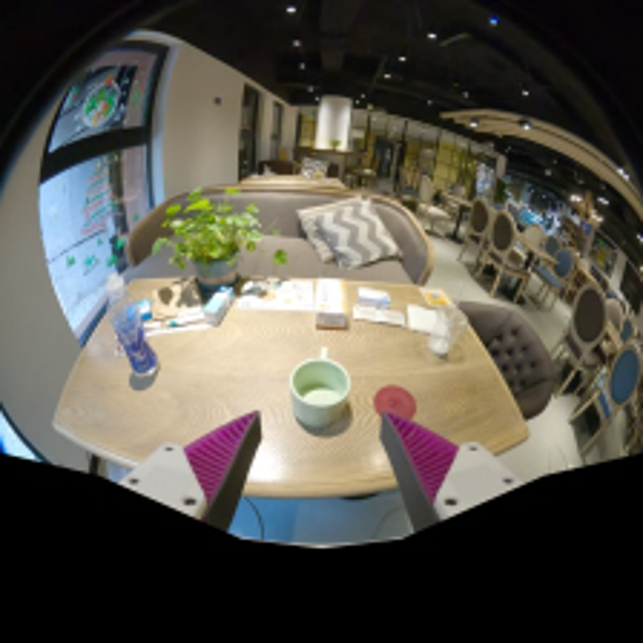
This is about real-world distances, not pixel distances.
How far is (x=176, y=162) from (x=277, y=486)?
7.489ft

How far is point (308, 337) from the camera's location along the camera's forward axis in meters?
0.598

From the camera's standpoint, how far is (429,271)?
1.254m

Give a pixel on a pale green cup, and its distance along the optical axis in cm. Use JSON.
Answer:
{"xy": [320, 391], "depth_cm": 46.6}

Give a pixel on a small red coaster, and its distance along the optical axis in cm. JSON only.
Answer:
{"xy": [397, 400], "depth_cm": 47.7}

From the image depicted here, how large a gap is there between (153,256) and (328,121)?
4.601 metres

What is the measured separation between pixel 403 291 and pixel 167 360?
726 millimetres

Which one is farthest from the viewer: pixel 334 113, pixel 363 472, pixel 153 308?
pixel 334 113

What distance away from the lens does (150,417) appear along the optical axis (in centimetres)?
37.2

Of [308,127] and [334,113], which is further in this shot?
[308,127]

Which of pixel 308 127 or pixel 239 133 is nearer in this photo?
pixel 239 133

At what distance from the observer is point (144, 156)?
3.839ft

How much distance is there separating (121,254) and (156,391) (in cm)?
144.0

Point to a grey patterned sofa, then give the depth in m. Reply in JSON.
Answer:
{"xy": [409, 233], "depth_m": 1.396}

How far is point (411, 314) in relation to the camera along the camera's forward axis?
27.97 inches

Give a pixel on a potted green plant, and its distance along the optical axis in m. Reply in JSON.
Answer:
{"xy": [210, 236], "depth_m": 0.572}

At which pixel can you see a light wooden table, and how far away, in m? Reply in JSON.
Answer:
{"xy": [245, 368], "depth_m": 0.505}

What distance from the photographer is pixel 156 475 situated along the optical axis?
2.56 inches

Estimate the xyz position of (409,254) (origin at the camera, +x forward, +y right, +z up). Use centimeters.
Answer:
(140.2, 51.3, 39.4)

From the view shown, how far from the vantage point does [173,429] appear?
1.204 feet

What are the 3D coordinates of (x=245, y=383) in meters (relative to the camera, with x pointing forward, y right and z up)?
(0.476, -0.156, -0.127)

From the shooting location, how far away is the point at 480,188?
4.946m

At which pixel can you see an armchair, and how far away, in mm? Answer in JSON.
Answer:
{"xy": [521, 345], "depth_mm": 794}
